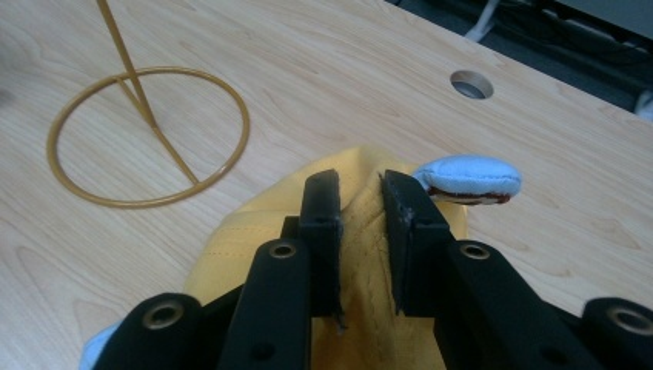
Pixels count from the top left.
30 centimeters — is point (43, 17) closer than that to the camera?
nope
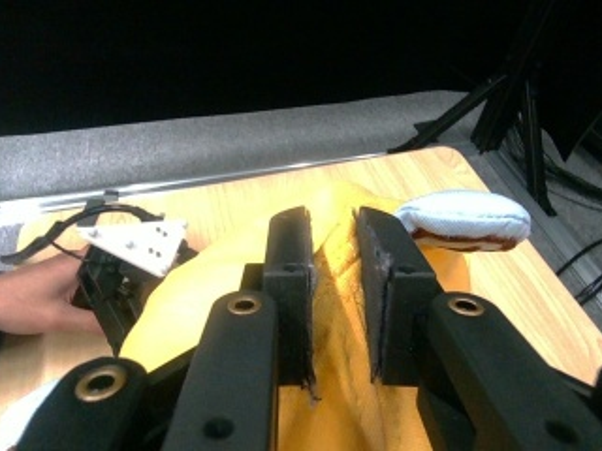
3 centimeters — is point (258, 307) closer than that to the camera?
nope
